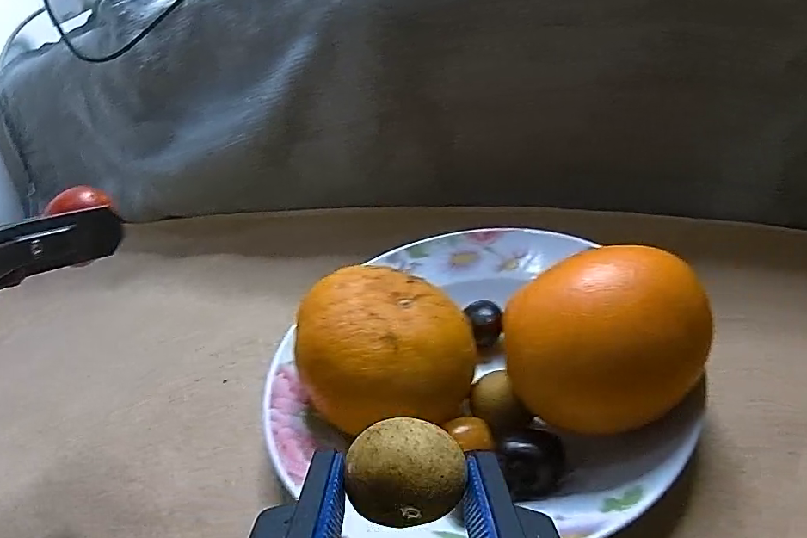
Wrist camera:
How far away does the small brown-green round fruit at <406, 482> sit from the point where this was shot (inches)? Estimated at 4.4 inches.
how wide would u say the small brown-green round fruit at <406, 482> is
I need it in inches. Somewhere near 1.1 inches.
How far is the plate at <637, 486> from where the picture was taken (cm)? Approximately 15.5 centimetres.
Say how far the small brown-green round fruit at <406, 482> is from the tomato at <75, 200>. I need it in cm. My estimate is 16.3 centimetres.
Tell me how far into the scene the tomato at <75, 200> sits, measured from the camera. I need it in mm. The tomato at <75, 200> sits about 173 millimetres away.
